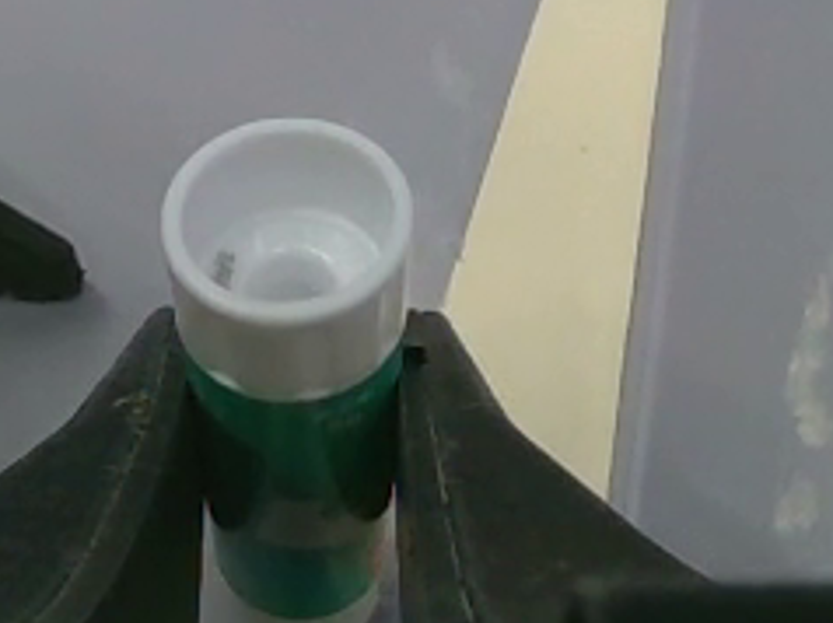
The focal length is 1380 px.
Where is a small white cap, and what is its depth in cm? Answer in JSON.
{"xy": [288, 215], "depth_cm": 11.0}
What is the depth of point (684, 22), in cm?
19.6
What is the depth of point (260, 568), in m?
0.14
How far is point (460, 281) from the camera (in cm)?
18.2
